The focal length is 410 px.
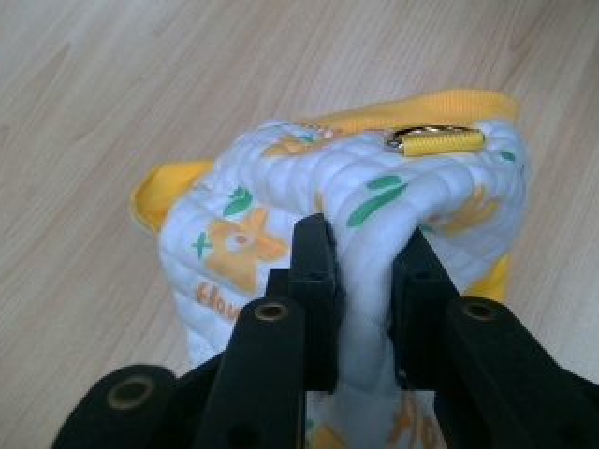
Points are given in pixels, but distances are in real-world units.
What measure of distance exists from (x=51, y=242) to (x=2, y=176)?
6.0 centimetres

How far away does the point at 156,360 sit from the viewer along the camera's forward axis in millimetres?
233

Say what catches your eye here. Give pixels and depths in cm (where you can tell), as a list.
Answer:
- cloth (354, 216): 9.5 cm
- metal ring (394, 144)

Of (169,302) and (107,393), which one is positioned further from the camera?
(169,302)

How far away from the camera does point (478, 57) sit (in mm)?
259

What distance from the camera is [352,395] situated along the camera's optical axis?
0.275ft

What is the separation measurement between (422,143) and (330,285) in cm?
5.7

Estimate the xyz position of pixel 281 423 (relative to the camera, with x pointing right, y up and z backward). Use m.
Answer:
(-0.002, -0.024, -0.049)

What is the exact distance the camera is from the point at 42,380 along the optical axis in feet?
0.77

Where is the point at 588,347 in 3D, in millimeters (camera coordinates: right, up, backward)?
(157, -67, -215)

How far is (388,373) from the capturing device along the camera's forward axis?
84mm

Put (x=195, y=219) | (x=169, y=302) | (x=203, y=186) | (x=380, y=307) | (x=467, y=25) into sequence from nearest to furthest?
(x=380, y=307) → (x=195, y=219) → (x=203, y=186) → (x=169, y=302) → (x=467, y=25)

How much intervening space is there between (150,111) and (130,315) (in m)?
0.13

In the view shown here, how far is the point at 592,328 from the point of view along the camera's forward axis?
0.712 feet

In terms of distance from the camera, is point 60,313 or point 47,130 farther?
point 47,130

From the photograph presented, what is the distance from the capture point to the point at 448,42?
0.26m

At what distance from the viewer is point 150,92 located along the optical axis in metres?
0.27

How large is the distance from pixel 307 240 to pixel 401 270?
2.3 cm
